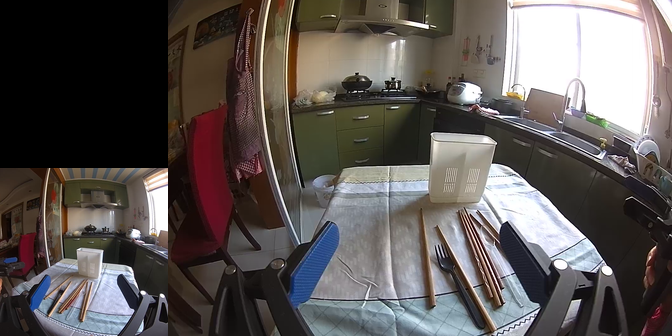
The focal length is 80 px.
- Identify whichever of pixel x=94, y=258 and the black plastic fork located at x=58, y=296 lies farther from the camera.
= pixel x=94, y=258
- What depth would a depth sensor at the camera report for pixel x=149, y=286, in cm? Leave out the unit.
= 66.3
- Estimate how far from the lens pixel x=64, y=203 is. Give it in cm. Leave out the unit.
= 177.7
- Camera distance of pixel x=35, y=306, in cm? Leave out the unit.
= 6.4
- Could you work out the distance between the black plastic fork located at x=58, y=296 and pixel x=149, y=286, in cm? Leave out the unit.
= 97.8
